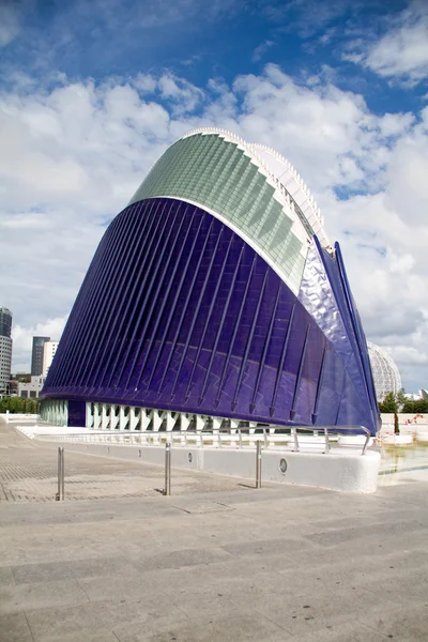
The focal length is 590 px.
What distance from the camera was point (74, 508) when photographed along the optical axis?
35.2 ft

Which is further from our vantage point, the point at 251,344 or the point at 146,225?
the point at 146,225

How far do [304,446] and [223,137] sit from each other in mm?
36296

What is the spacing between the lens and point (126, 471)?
18.7m

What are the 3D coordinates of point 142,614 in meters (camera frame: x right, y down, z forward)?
(-0.65, 2.69, 5.37)

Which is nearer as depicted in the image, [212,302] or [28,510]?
[28,510]

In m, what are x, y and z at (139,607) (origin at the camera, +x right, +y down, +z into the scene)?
(-0.70, 2.71, 5.55)

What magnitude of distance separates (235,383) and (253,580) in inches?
1037

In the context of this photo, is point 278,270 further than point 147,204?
No

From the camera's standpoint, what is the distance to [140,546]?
7.82 meters

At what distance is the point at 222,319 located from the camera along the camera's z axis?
35.5 metres

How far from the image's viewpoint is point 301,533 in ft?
28.5

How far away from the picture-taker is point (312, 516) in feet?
33.1

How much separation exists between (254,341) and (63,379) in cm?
2268

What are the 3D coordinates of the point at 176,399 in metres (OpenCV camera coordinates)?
(-2.24, 4.63, 34.50)

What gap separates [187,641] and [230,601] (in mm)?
977

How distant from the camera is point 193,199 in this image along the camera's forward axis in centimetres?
4309

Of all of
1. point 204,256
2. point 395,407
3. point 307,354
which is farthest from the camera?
point 395,407

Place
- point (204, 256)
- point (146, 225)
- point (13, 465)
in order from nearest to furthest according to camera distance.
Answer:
point (13, 465), point (204, 256), point (146, 225)

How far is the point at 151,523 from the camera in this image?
30.5 feet

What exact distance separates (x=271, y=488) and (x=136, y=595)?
8157 millimetres

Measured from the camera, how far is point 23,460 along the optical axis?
23.6 metres

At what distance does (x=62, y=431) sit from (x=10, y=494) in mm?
32335
